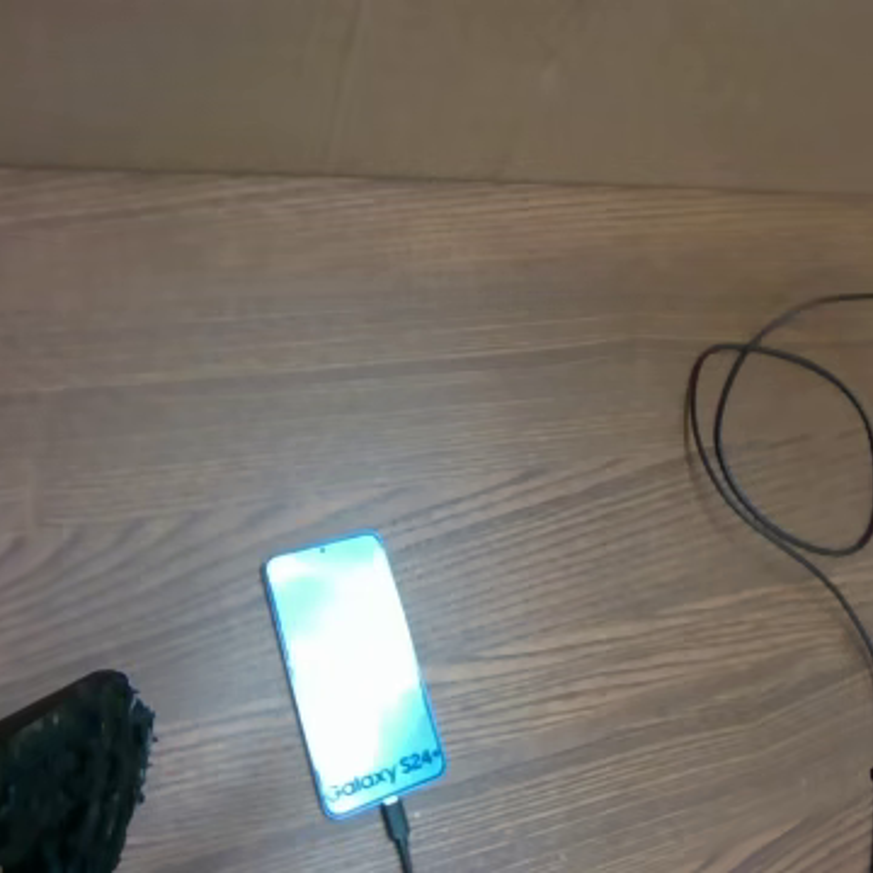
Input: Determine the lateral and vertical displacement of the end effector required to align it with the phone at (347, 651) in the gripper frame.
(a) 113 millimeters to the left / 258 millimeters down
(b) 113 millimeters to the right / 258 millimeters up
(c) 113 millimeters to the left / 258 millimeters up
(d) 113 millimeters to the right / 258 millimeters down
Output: a
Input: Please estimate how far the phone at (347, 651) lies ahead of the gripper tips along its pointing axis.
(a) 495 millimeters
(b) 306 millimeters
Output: b
